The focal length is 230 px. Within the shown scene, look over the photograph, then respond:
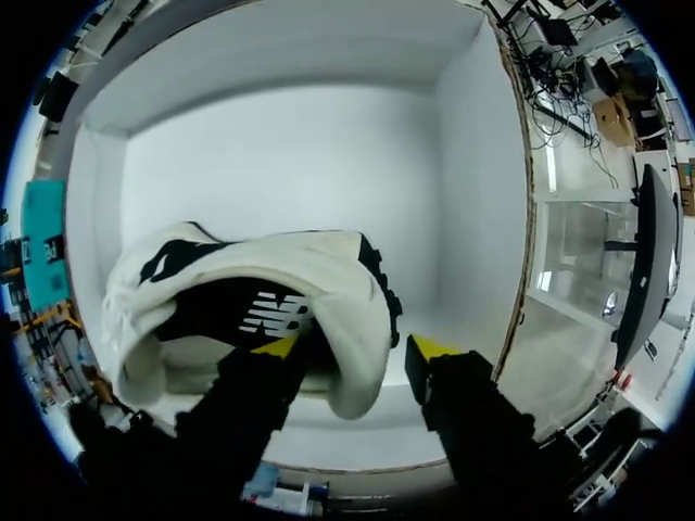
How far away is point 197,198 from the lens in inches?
6.83

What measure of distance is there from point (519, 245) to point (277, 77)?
0.710ft

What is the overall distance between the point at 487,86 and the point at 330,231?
133 mm

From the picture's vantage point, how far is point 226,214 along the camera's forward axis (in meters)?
0.176

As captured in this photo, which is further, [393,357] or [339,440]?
[393,357]

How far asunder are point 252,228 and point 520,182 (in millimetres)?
187

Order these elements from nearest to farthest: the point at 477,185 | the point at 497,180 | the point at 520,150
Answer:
the point at 520,150 → the point at 497,180 → the point at 477,185

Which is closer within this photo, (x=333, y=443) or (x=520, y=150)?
(x=520, y=150)

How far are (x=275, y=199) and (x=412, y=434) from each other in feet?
0.705

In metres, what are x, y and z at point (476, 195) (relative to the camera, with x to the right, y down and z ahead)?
(0.073, -0.035, 0.119)

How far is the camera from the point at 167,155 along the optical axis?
16.5cm

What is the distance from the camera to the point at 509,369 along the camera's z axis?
111.0 cm

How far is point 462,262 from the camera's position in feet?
0.473

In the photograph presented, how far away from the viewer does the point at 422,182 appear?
16.9 centimetres

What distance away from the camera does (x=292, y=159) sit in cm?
16.9

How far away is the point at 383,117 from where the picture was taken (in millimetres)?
162

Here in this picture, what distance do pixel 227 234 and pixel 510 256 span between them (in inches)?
8.04

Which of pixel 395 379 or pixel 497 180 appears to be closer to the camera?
pixel 497 180

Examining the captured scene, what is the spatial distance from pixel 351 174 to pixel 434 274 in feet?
0.343

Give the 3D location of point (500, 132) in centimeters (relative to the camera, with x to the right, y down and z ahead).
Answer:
(7.3, -6.1, 8.4)

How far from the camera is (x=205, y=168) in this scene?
16.9cm

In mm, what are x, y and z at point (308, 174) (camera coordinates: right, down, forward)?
(-34, -64, 171)

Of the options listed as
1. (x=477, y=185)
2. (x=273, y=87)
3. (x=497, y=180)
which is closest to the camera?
(x=497, y=180)
